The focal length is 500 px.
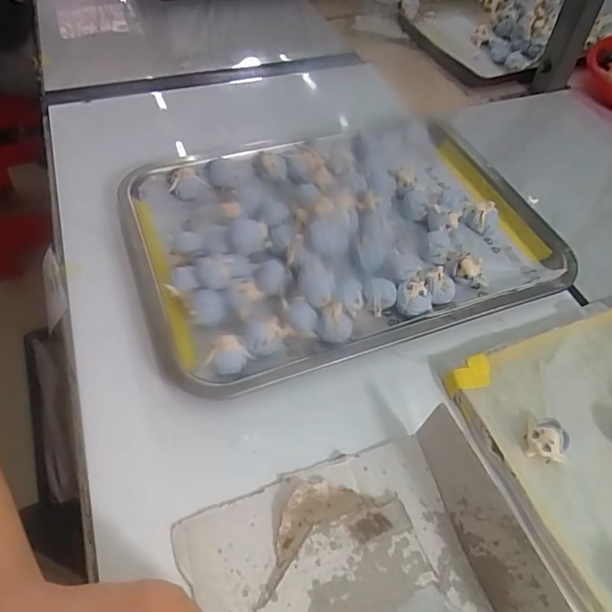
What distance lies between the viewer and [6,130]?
117.7 centimetres

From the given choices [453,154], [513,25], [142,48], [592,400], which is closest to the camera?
[592,400]

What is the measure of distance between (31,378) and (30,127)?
22.59 inches

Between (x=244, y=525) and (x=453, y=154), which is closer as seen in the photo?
(x=244, y=525)

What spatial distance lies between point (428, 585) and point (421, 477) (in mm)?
62

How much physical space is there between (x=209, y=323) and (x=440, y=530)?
0.688 ft

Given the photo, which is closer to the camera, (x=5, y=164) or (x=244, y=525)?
(x=244, y=525)

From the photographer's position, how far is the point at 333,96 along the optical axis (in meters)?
0.895

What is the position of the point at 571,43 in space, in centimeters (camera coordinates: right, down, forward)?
(34.2, -33.7, 64.9)

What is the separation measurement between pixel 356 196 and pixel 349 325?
145mm

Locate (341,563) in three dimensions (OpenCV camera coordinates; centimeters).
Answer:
(2.1, 14.8, 29.1)

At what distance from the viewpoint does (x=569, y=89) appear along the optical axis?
667mm

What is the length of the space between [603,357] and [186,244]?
34.6 centimetres

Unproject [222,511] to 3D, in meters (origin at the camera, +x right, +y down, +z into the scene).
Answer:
(-0.050, 0.125, 0.306)

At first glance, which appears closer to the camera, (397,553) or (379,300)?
(397,553)

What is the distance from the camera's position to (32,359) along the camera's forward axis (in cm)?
115.9

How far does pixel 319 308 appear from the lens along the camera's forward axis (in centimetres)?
37.9

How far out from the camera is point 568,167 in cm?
57.0

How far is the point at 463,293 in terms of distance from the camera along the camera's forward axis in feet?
1.399

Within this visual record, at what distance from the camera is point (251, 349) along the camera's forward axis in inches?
14.25

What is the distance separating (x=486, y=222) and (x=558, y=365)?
0.146 m

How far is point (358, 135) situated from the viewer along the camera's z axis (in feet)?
1.766

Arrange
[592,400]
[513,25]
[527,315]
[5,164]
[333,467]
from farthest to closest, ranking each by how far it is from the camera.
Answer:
[5,164], [513,25], [527,315], [592,400], [333,467]
